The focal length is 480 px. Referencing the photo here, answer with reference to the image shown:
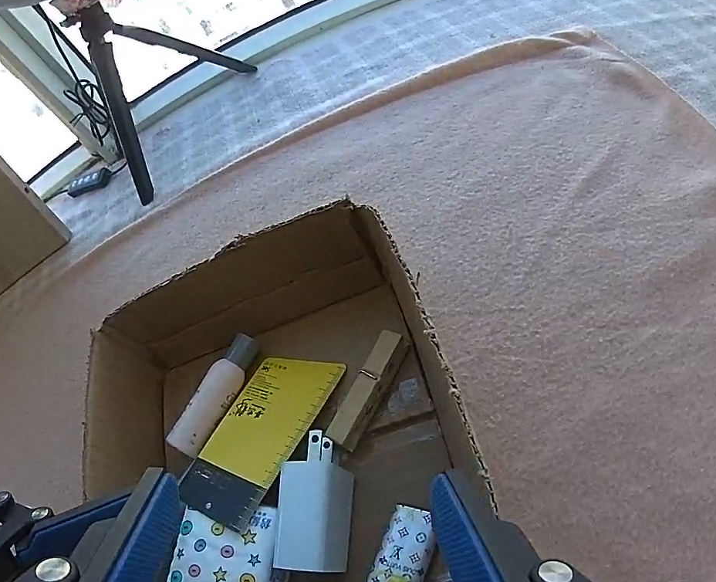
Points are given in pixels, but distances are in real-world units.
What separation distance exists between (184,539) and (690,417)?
244 millimetres

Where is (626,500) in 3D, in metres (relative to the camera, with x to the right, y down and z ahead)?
(0.120, 0.085, 0.169)

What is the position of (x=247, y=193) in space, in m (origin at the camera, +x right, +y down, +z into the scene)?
(-0.084, -0.077, 0.356)

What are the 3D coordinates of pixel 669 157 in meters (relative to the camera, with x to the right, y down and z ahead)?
(0.200, -0.091, 0.250)

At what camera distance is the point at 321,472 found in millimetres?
183

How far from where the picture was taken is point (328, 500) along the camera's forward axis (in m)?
0.178

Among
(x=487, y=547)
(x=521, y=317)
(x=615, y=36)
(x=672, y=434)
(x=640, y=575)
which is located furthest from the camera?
(x=615, y=36)

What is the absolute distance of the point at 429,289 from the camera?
0.258 metres

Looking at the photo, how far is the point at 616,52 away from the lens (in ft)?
1.018

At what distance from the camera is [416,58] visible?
392 millimetres

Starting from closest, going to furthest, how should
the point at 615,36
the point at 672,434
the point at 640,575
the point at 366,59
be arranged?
the point at 640,575 < the point at 672,434 < the point at 615,36 < the point at 366,59

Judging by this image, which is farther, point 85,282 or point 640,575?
point 85,282

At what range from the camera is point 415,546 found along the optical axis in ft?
0.571

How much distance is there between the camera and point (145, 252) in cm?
36.4

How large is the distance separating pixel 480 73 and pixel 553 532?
324mm

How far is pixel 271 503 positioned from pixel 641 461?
170 millimetres

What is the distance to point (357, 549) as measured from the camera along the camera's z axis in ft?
0.626

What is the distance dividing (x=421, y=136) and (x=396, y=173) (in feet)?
0.129

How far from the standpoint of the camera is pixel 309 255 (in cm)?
24.2

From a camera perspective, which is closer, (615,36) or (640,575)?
(640,575)

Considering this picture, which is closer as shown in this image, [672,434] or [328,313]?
[672,434]

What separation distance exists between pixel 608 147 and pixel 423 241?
0.142 meters

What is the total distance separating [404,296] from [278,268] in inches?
2.77
